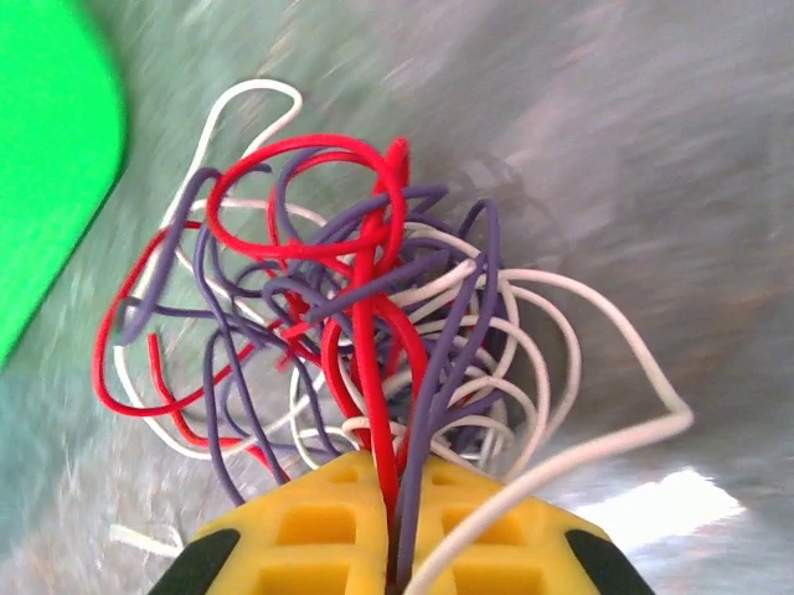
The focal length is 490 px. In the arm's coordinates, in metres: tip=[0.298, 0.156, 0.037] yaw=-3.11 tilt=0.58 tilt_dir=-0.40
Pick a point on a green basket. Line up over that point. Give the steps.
Green basket: at (51, 149)
Where the gripper would land: (432, 447)
Offset right in the image ≈ -0.100 m
Offset up in the image ≈ 0.064 m
Image right, in the arm's axes = (cos(yaw), sin(yaw)) = (cos(-3.11), sin(-3.11)) = (-1.000, -0.032)
Image up, in the arm's axes = (-sin(yaw), cos(yaw)) = (0.032, -1.000)
Move = offset right · image right + offset up · image up = -0.100 · (-1.000, -0.032) + 0.064 · (0.032, -1.000) = (0.102, -0.061) m
Target = tip + move = (0.298, 0.156) + (0.102, -0.061) = (0.400, 0.095) m
Length of the move = √(0.102² + (-0.061)²) = 0.119 m
Already lined up (within 0.02 m)? 0.119 ≥ 0.02, so no
